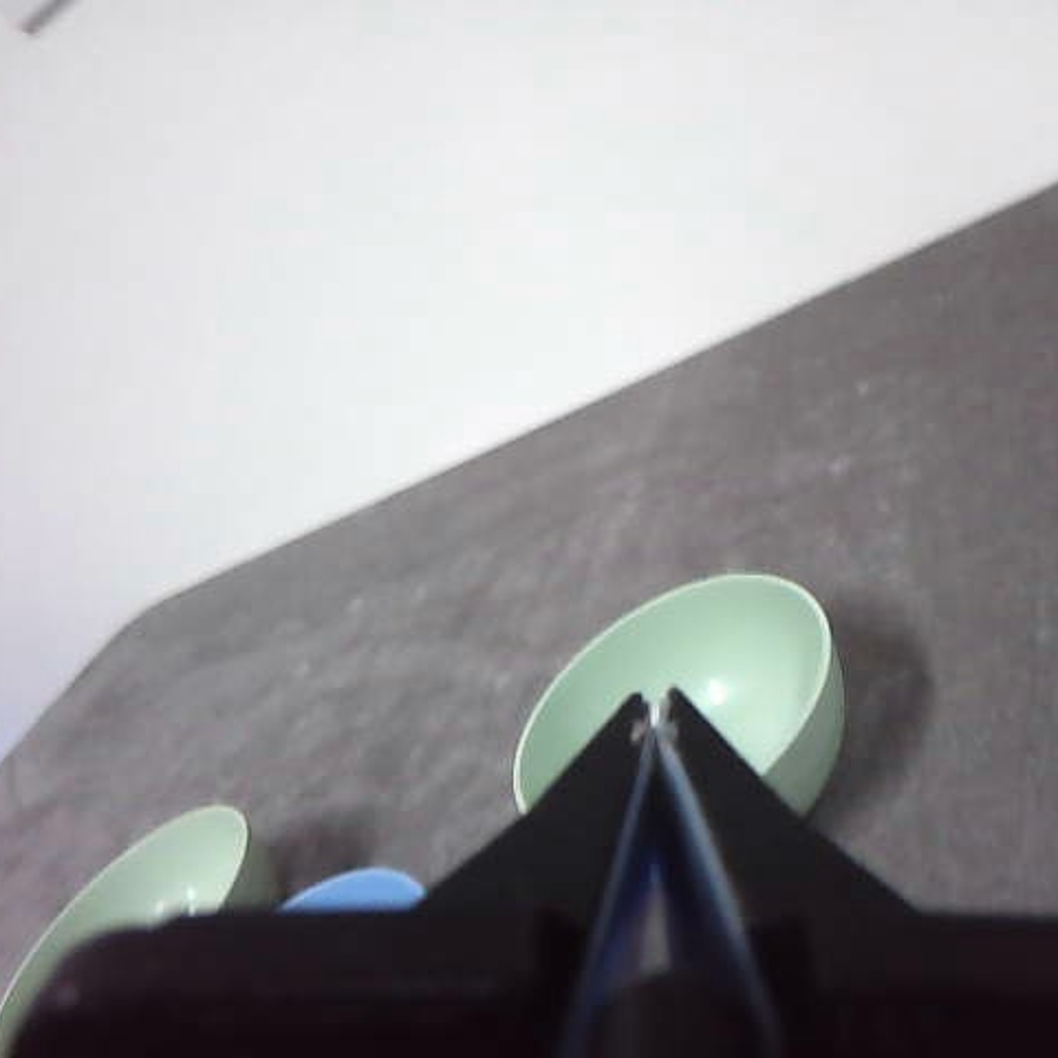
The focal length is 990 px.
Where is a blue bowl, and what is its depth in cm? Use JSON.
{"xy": [371, 887], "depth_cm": 38.9}
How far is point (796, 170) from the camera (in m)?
0.712
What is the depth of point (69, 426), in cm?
91.7
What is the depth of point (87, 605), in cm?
104.3
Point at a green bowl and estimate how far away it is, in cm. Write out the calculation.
Pixel: (201, 865)
Opposite edges: (9, 983), (257, 841)
Span in the image = sqrt((257 - 9)^2 + (983 - 841)^2) = 286 px
Physical span: about 13.1 cm
Depth = focal length * physical span / span in the image = 990 * 13.1 / 286 = 45.3 cm
